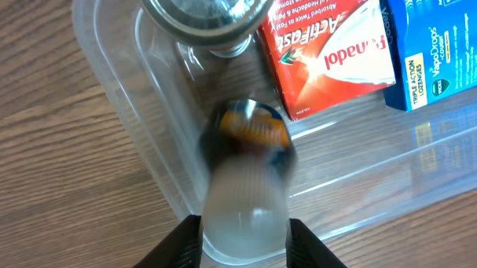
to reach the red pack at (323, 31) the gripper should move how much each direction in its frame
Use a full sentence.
In the end effector's own frame, reaching the red pack takes a move of 48 mm right, 63 mm up and 90 mm forward.
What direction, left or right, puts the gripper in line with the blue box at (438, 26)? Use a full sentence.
With respect to the fingers, the blue box at (438, 26) is located on the right.
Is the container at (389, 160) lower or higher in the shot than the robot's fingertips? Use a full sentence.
The container at (389, 160) is higher in the shot.
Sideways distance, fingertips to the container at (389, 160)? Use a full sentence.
The side offset from the fingertips to the container at (389, 160) works out to 127 mm right.
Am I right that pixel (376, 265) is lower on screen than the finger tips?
Yes.
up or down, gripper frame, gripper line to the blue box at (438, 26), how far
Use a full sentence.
To bring the jaws onto the blue box at (438, 26) vertically in the wrist view, the gripper should travel 66 mm up.
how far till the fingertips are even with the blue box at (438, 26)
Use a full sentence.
The forward distance from the fingertips along the gripper's axis to the blue box at (438, 26) is 90 mm.
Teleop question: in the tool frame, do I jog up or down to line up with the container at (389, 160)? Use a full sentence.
To aim directly at the container at (389, 160), the end effector must shift, in its own frame, down.
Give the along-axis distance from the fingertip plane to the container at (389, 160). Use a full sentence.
Counting only the direction the gripper points, the container at (389, 160) is ahead of the jaw tips by 117 mm.
